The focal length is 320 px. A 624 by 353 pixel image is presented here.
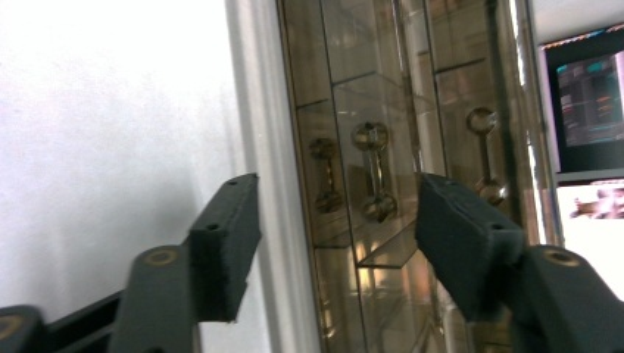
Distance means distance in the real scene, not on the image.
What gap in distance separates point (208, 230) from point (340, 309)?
11.2 cm

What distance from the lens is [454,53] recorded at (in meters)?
0.122

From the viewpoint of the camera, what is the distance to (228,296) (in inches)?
2.67

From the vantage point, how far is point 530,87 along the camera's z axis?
0.109 meters

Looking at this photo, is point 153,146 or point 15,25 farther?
point 153,146

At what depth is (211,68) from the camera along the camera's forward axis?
0.124m

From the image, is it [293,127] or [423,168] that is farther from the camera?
[293,127]

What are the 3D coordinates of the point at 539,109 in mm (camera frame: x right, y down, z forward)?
(78, -23, 109)

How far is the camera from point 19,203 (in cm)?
7.2

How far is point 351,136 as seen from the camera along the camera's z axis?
0.139m

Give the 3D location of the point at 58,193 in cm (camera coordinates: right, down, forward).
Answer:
(-6.3, 0.4, 7.9)

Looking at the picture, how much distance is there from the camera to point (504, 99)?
0.370ft

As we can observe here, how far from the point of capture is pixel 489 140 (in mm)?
114

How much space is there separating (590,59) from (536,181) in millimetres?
2127

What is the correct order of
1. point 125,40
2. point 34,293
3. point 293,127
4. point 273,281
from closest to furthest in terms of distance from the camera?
point 34,293 < point 125,40 < point 273,281 < point 293,127

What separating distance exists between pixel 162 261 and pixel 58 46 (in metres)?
0.066

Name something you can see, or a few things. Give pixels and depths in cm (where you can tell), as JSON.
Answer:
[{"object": "lit screen", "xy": [589, 88], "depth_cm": 164.2}, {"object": "small drawer handle", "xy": [380, 174]}, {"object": "box", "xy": [346, 111], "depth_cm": 14.1}]

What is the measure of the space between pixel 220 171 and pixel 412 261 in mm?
82
